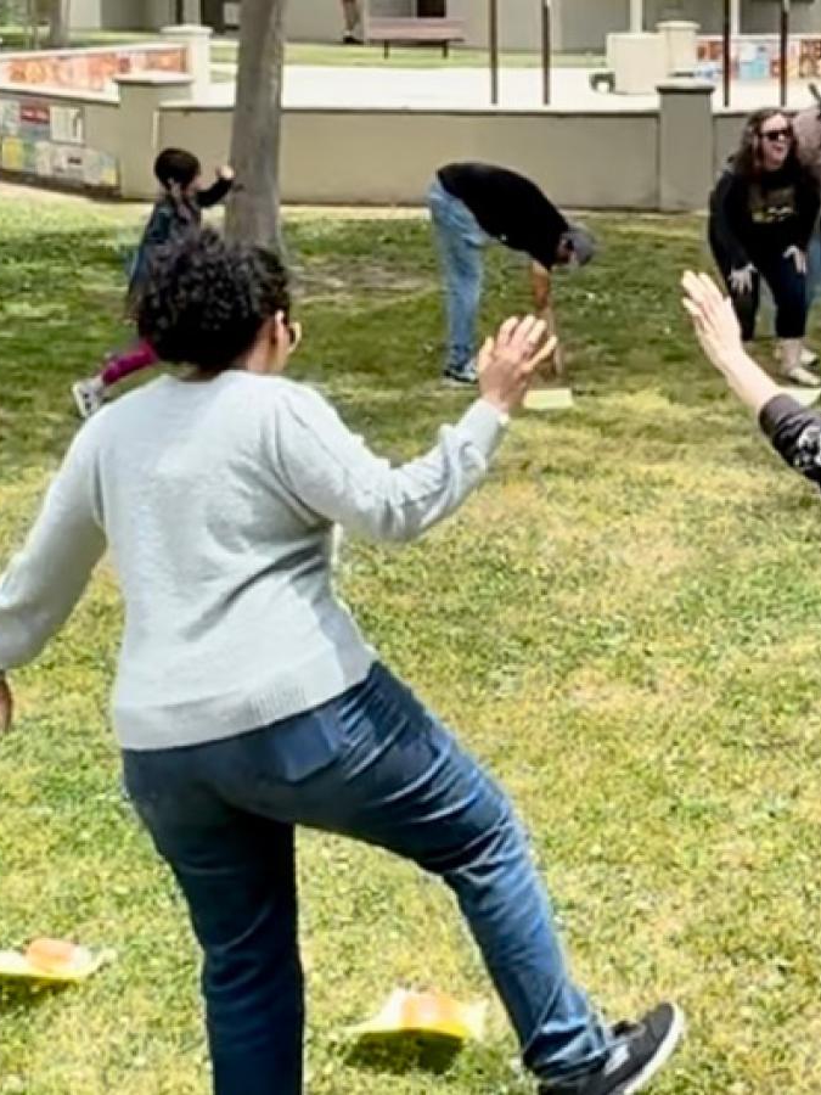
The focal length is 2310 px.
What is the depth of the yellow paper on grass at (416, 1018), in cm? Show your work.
Endpoints: (349, 1028), (481, 1035)
Real size ≈ 25.8 cm
Apparent size = √((481 − 349)² + (1035 − 1028)²) = 132 px
Distance from the camera = focal length × real size ÷ apparent size = 2310 × 25.8 ÷ 132 = 451.5 cm
